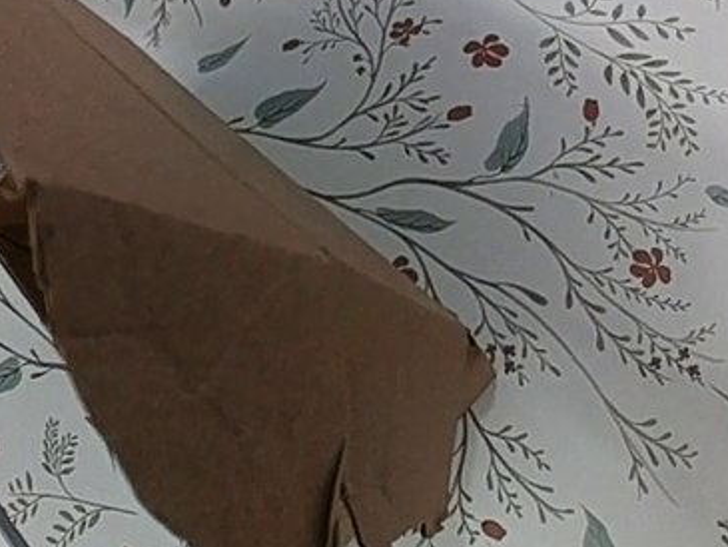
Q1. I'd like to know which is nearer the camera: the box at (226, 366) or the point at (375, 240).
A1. The box at (226, 366)

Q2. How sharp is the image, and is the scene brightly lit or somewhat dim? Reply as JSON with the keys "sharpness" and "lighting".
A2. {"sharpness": "slightly soft", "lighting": "somewhat dim"}

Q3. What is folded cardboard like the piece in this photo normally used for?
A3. It is normally used for packaging, to hold and protect items during storage or shipping.

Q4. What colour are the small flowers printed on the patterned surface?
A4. The small flowers are a dark red.

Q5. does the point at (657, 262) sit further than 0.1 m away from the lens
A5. Yes

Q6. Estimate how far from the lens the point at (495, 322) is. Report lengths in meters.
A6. 0.22 m

